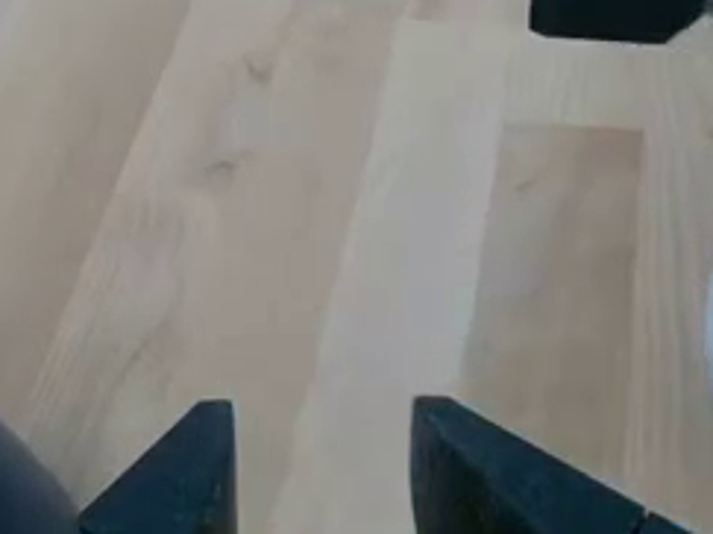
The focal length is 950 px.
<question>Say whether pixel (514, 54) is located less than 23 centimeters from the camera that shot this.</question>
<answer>No</answer>
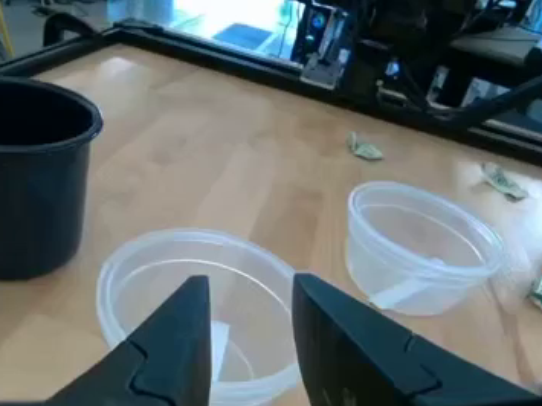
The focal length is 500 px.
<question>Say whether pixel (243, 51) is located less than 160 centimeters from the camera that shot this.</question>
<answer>Yes</answer>
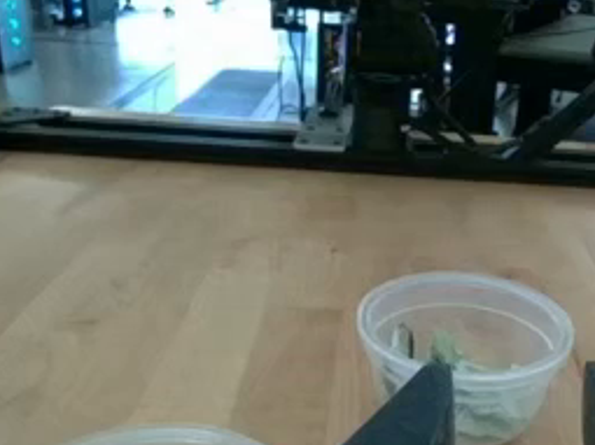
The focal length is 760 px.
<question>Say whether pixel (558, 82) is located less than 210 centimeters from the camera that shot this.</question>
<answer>Yes</answer>
